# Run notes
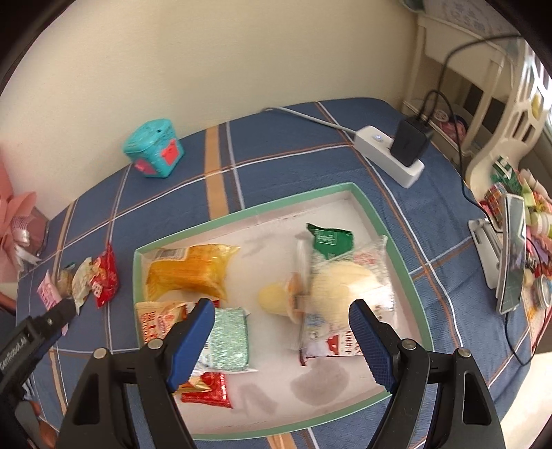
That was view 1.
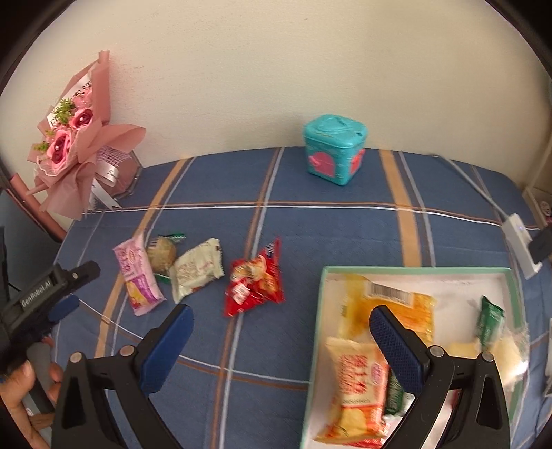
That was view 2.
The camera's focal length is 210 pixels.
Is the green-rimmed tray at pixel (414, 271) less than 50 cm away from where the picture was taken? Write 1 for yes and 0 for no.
1
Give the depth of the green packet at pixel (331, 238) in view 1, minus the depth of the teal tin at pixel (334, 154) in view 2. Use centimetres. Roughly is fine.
-5 cm
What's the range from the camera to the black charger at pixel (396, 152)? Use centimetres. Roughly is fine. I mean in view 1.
25 cm
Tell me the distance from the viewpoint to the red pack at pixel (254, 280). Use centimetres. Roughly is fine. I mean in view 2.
21 cm
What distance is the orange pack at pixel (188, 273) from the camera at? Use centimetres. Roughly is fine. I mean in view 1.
19 cm
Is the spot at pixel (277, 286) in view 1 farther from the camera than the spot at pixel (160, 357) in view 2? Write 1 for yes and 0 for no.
1
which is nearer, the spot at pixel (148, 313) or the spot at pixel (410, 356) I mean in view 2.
The spot at pixel (410, 356)
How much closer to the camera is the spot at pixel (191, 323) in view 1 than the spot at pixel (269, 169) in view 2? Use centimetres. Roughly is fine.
26 cm
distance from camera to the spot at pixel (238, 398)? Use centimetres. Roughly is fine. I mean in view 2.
18 cm
